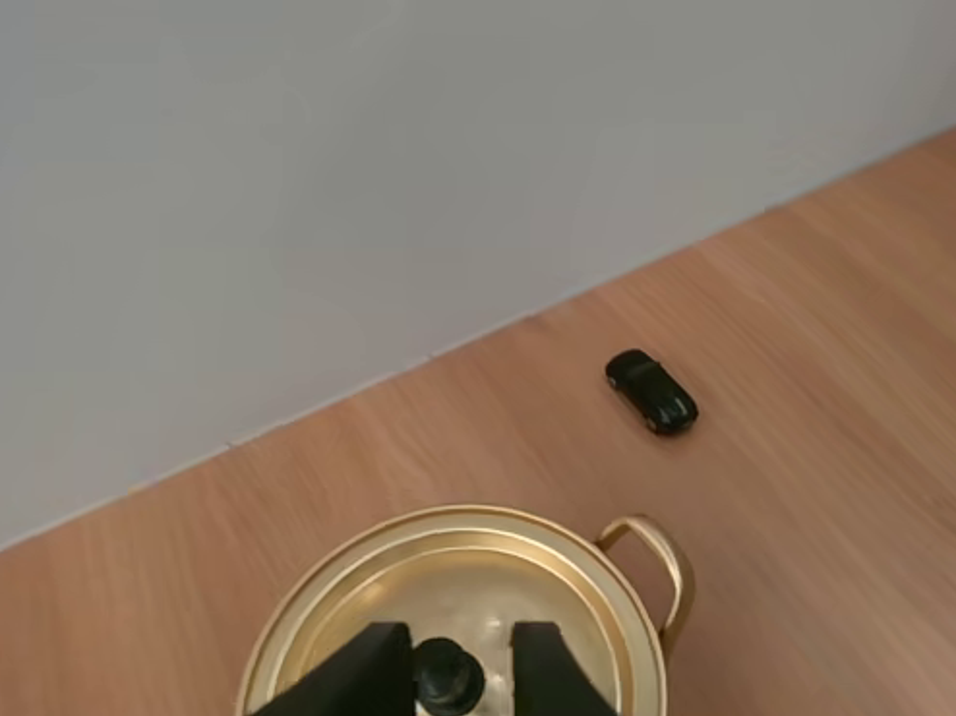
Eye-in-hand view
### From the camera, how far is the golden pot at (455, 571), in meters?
About 0.323 m

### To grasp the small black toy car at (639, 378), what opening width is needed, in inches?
About 1.1 in

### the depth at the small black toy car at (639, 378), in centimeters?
About 44.9 cm

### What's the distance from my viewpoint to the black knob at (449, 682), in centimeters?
About 27.8 cm

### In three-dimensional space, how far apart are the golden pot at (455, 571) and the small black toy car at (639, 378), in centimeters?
About 18.5 cm

